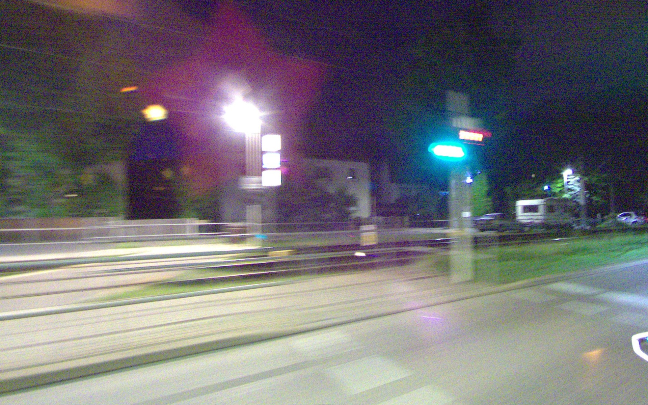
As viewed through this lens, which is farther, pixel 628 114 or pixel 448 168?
pixel 628 114

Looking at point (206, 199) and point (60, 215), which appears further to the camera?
point (206, 199)

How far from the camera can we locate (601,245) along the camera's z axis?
11.8 m

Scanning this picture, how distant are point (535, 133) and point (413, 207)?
62.4 ft

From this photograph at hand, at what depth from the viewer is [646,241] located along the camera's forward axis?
12037 mm

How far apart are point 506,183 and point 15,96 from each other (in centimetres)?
3866

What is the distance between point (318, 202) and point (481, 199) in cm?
1822

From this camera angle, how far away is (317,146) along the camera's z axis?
111 ft

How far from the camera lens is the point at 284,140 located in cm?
3168

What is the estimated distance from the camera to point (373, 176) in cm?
4450

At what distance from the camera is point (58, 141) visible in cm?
1594

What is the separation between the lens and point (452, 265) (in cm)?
802

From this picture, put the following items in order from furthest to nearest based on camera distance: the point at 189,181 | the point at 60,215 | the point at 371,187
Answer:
1. the point at 371,187
2. the point at 189,181
3. the point at 60,215

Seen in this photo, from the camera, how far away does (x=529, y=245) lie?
1033cm

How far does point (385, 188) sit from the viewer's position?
139 ft

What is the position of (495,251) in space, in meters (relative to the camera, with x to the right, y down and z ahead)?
(4.95, 1.30, 9.71)

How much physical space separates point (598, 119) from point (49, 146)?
42207 mm

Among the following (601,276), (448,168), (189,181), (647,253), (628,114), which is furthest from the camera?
(628,114)

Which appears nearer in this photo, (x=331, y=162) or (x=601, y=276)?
(x=601, y=276)

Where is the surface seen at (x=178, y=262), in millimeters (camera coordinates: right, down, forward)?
(-3901, 1447, 8723)

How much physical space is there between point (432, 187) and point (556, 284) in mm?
42461

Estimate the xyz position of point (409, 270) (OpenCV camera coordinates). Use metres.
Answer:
(1.85, 1.39, 7.36)

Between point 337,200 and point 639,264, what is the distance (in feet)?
55.2
